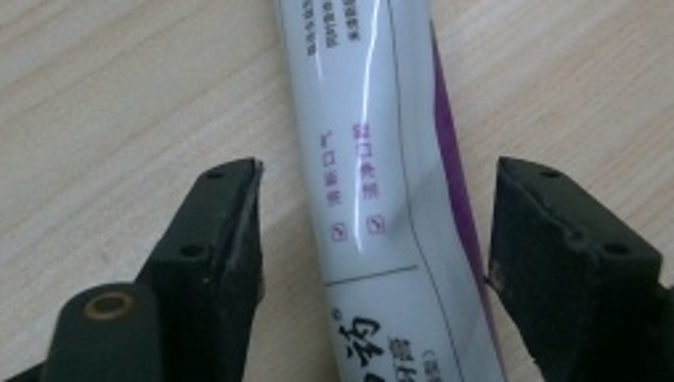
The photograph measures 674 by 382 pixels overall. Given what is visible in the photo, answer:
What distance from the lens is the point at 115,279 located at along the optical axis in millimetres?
127

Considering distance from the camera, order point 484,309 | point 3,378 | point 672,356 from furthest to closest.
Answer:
point 3,378 → point 484,309 → point 672,356

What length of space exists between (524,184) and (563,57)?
0.209 feet

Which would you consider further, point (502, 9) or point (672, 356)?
point (502, 9)

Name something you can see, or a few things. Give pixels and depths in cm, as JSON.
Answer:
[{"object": "toothpaste tube", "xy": [372, 149], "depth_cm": 10.8}]

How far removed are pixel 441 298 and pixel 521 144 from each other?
1.85 inches

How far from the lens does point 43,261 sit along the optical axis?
127 mm

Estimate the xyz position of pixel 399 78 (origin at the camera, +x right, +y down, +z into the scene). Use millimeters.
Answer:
(12, -22, 110)

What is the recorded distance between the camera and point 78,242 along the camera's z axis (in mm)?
128

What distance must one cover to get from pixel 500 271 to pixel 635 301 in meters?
0.03

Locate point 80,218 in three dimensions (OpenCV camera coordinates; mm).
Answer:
(-57, 6, 128)

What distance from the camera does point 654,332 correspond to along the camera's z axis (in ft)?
0.23

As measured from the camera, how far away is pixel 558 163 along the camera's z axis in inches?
5.23

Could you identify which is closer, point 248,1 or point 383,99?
point 383,99

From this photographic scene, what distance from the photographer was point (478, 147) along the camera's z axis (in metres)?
0.13

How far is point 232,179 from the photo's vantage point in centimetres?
9.0

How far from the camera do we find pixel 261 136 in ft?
0.43

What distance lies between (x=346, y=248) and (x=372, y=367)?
2.2 cm
